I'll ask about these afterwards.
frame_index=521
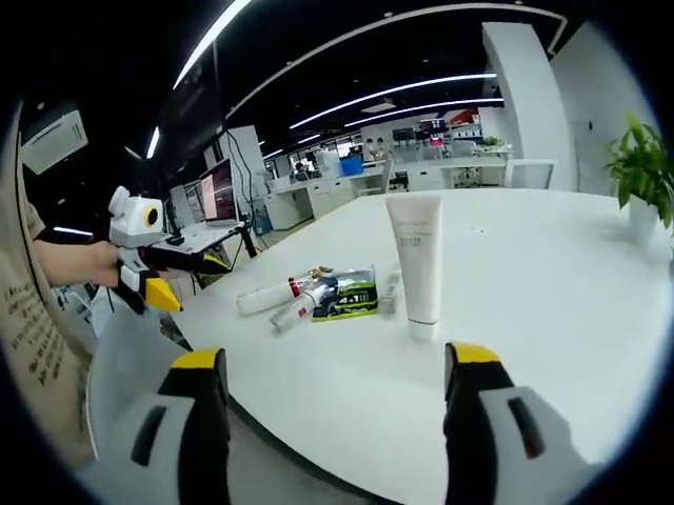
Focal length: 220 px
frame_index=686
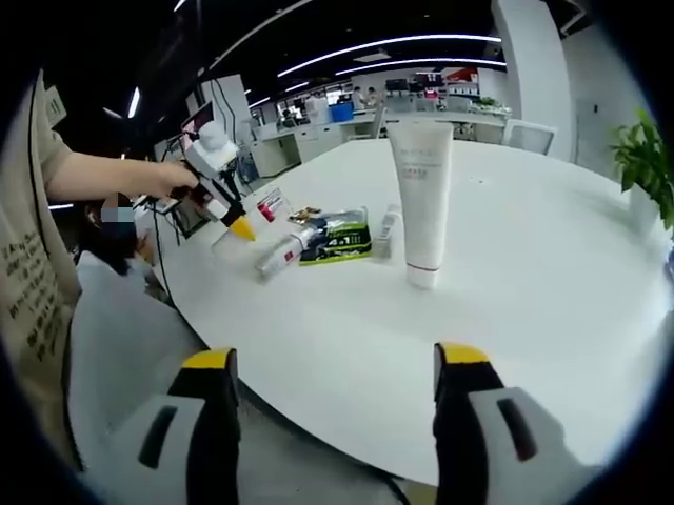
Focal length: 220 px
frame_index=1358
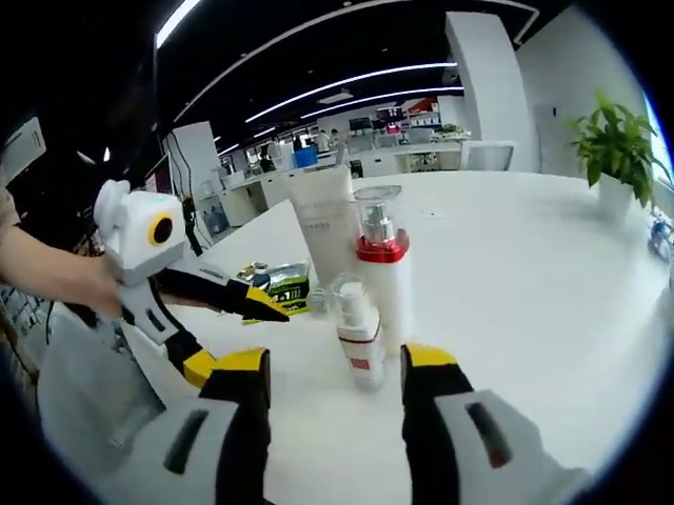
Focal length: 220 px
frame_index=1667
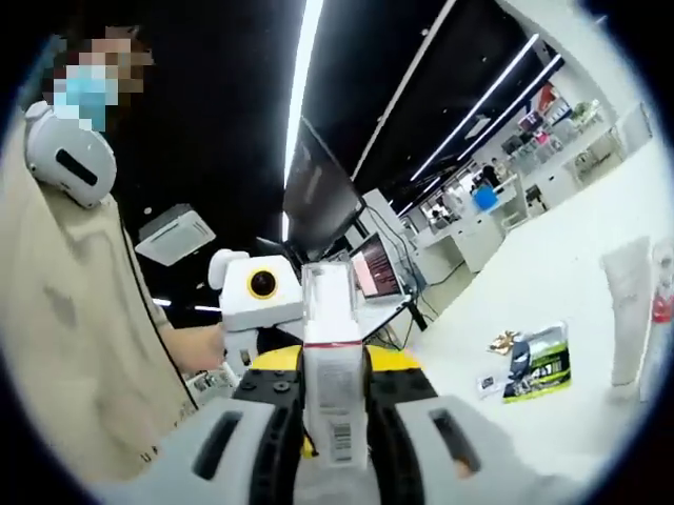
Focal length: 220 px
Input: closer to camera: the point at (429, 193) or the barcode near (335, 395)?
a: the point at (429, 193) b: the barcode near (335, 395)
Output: b
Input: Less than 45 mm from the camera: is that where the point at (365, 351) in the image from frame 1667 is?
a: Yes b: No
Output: b
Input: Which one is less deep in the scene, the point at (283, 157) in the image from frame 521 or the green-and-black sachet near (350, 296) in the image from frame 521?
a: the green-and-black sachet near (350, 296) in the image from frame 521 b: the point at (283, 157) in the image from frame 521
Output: a
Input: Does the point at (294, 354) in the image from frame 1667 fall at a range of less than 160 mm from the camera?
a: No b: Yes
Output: b
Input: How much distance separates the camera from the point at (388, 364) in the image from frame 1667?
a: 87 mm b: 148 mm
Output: a
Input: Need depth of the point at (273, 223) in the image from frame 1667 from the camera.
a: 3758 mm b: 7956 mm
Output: a
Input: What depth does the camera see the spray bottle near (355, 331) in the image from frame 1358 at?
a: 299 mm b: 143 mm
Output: b
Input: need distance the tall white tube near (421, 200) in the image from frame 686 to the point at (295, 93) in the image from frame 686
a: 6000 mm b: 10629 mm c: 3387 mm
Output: a
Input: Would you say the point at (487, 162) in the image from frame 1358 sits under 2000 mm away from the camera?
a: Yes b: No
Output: a
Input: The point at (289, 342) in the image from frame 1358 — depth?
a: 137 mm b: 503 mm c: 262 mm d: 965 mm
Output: c
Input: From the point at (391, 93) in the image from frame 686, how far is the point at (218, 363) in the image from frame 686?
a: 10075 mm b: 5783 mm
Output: b
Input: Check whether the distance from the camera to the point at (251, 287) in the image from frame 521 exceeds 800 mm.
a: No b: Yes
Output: a
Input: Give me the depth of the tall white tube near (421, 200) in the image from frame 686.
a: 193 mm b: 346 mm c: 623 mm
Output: a
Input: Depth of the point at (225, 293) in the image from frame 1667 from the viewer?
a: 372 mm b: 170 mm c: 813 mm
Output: b
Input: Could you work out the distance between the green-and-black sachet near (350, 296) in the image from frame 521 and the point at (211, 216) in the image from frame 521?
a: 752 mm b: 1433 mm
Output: a
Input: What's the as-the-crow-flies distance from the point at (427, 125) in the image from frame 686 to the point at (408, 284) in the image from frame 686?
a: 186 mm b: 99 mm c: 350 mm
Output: a
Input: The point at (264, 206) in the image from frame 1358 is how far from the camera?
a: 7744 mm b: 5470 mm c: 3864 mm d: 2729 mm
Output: c
